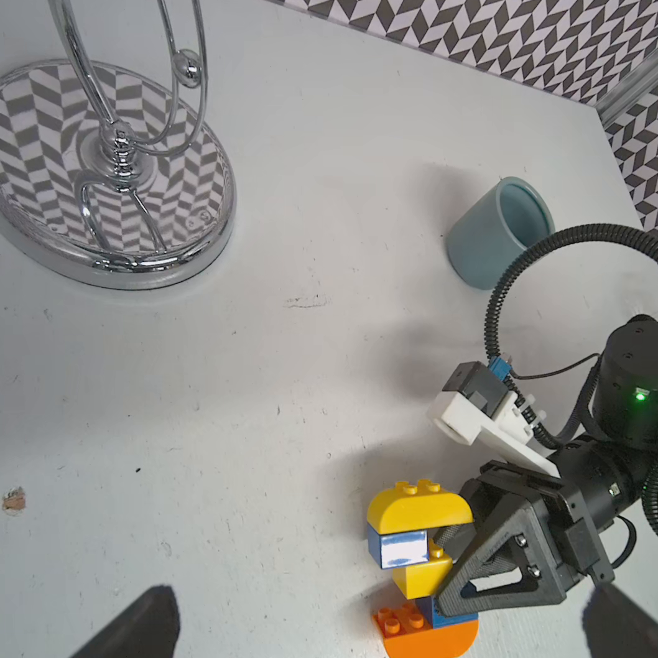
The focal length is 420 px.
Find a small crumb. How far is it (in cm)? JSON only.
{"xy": [14, 499], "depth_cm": 21.5}
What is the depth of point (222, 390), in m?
0.282
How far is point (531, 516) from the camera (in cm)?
25.9
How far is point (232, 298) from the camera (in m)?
0.305
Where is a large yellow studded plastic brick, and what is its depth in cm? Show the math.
Location: (408, 507)
Opposite edges: (368, 511), (462, 499)
Apparent span = √((462 - 368)² + (511 - 499)²) = 95 px
True span ≈ 6.2 cm
Depth = focal length × true span / apparent span = 420 × 6.2 / 95 = 27.4 cm
